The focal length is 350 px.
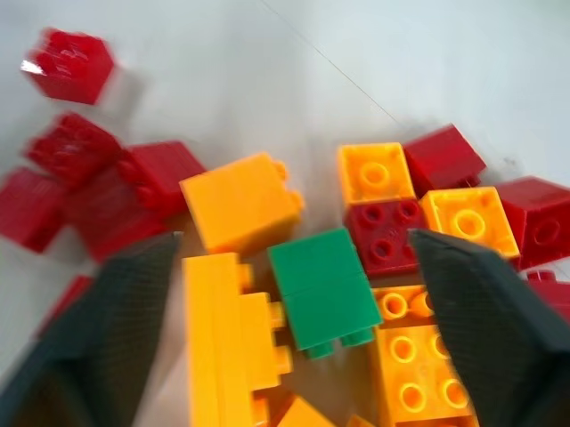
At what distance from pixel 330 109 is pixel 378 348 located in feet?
0.410

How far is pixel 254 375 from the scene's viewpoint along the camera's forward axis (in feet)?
0.360

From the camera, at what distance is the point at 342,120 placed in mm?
189

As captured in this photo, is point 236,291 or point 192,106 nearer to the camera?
point 236,291

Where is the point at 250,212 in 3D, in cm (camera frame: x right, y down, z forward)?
(-1.1, 0.0, 13.5)

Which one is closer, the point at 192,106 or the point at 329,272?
the point at 329,272

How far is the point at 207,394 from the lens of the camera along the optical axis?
0.106 m

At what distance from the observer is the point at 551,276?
0.424 ft

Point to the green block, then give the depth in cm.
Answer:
(322, 285), 12.3 cm

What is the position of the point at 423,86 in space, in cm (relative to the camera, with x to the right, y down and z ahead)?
(8.2, -7.3, 20.0)

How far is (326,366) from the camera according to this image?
141 millimetres

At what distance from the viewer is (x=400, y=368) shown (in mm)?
122

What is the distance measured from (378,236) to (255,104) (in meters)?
0.099

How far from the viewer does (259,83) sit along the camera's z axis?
0.196 meters

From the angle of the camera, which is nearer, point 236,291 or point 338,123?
point 236,291

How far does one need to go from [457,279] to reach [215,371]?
0.076 metres

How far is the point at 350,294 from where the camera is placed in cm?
12.2

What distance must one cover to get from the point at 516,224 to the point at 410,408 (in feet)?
0.273
